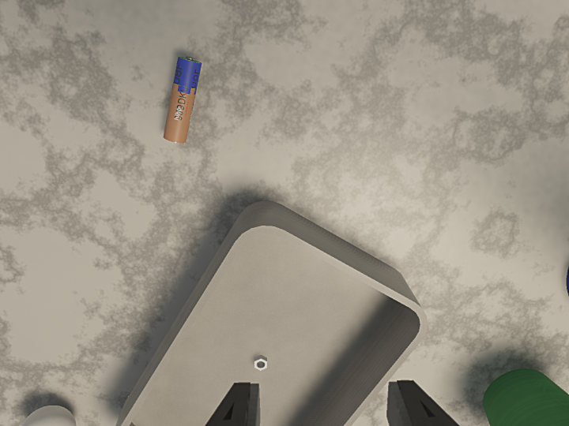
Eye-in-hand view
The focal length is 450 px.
The picture puts the nut at <260, 365> at a depth of 35.0 cm.
From the battery at <182, 99> to the nut at <260, 365> it is 20.6 cm.
Measured from the camera, the closer of the battery at <182, 99> and the tray at <284, 323> is the battery.
The real-world distance between the spot at <299, 43> and the tray at <284, 323> is approximately 19.7 cm.
Relative to the camera, the spot at <195, 403> sits at a depth of 36.2 cm.
The depth of the spot at <211, 214> is 31.2 cm.
A string stretched from the spot at <195, 403> to the spot at <435, 60> would measure 30.8 cm.
